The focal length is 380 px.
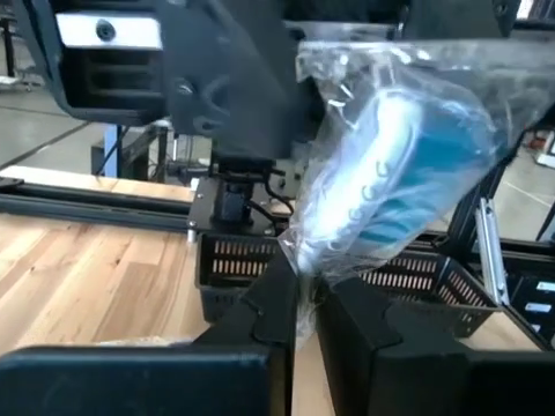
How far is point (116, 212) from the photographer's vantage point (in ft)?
1.735

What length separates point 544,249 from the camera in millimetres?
660

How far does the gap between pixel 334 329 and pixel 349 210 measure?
1.02 inches

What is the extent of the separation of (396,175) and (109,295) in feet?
1.263

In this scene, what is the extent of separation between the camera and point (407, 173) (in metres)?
0.075

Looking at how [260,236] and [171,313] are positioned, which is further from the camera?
[260,236]

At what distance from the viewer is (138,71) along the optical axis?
0.135m

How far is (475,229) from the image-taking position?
0.568 metres

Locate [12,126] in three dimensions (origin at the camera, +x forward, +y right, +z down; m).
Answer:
(3.394, -2.461, -0.755)

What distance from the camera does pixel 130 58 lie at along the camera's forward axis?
0.131 m

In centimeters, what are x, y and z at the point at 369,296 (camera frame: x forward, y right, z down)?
(7.7, 1.9, 1.8)

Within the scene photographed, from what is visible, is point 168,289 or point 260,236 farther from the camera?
point 260,236

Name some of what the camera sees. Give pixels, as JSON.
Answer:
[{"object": "clear bag", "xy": [394, 162]}]

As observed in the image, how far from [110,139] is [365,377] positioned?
63.33 inches

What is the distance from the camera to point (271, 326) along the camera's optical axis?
6.4 cm

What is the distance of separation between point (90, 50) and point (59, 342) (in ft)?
0.944

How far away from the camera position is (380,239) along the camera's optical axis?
86mm

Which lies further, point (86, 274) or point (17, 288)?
point (86, 274)
